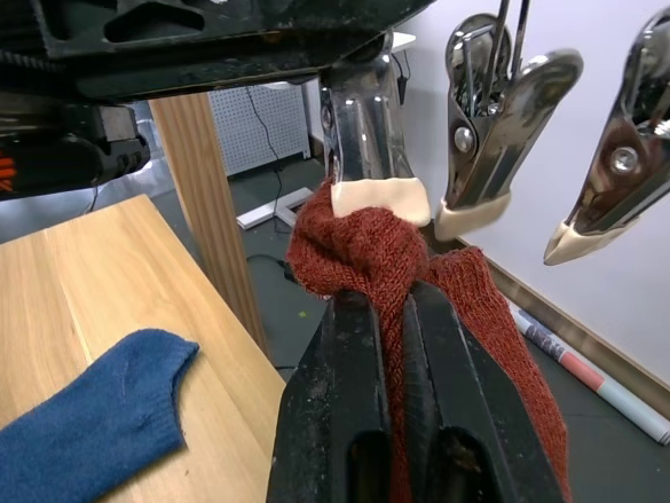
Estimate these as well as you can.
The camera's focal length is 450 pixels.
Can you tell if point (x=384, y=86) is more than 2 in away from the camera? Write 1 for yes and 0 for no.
1
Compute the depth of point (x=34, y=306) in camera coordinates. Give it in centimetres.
37.8 cm
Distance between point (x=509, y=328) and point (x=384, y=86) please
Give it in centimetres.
6.2 cm
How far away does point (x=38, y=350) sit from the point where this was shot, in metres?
0.338 m
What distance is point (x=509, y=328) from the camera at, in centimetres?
10.2 cm
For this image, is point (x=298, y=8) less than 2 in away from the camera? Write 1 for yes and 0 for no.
0
